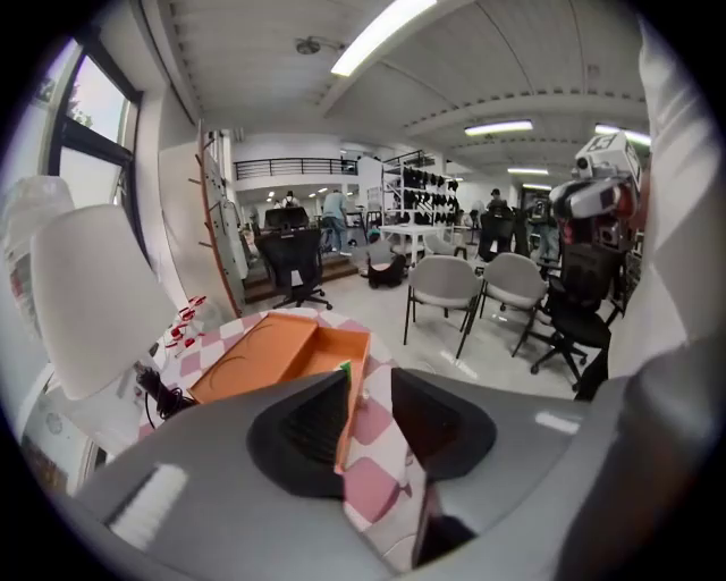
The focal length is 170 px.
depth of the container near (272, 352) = 28 cm
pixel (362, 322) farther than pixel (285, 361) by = 137 cm
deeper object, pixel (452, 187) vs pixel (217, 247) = Pixel (452, 187)
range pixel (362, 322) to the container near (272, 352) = 138 cm
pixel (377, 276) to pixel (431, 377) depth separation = 206 cm
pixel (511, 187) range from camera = 395 cm
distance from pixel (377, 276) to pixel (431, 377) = 207 cm
